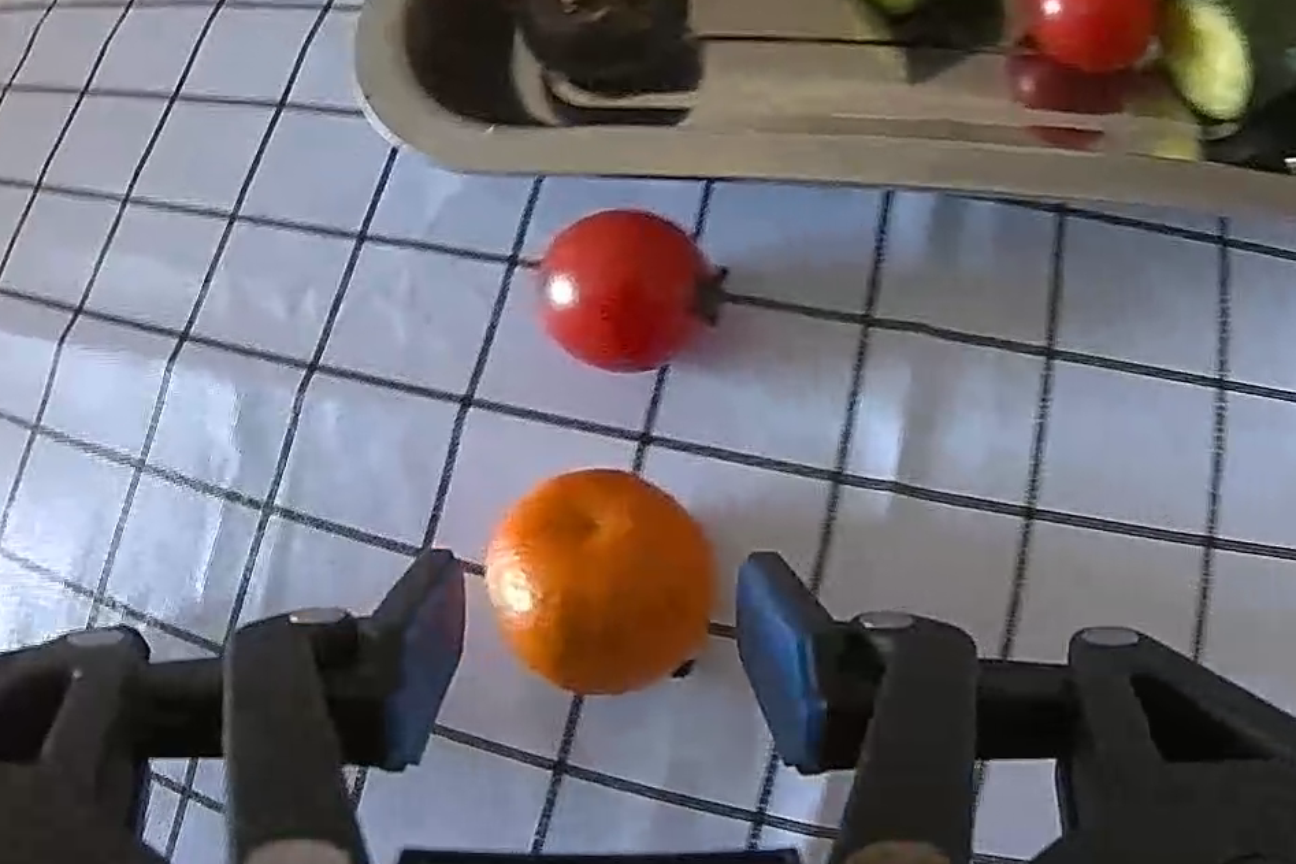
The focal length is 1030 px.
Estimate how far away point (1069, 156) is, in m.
0.186
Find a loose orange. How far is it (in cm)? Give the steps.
Location: (601, 581)
Opposite edges: (575, 471), (630, 692)
Size in the image = √((630 - 575)² + (692 - 471)²) = 228 px
Real size ≈ 4.2 cm
Distance = focal length × real size / size in the image = 1030 × 4.2 / 228 = 19.0 cm
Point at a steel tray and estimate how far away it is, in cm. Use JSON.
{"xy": [853, 158], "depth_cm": 19.6}
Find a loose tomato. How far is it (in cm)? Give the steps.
Location: (623, 288)
Opposite edges: (539, 261), (706, 319)
Size in the image = √((706 - 539)² + (319 - 261)²) = 177 px
Real size ≈ 3.6 cm
Distance = focal length × real size / size in the image = 1030 × 3.6 / 177 = 20.9 cm
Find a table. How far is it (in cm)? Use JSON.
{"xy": [1126, 522], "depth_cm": 19.0}
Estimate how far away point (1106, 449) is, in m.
0.196
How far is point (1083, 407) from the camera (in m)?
0.201
